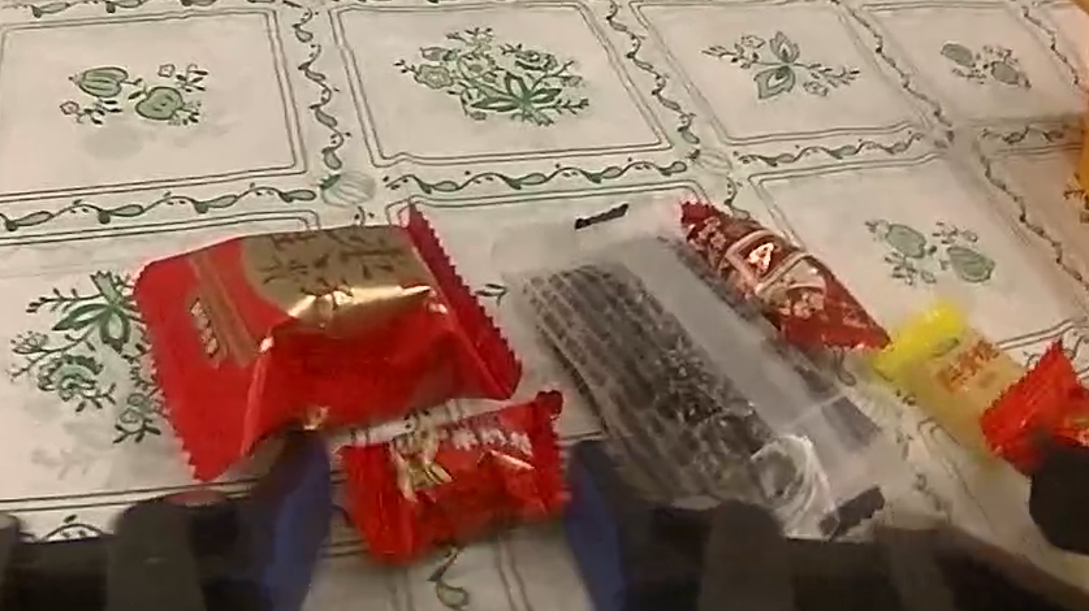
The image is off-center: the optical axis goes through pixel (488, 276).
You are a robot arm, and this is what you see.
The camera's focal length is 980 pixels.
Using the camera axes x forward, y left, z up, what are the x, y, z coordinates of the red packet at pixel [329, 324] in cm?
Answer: (16.7, 2.1, -1.7)
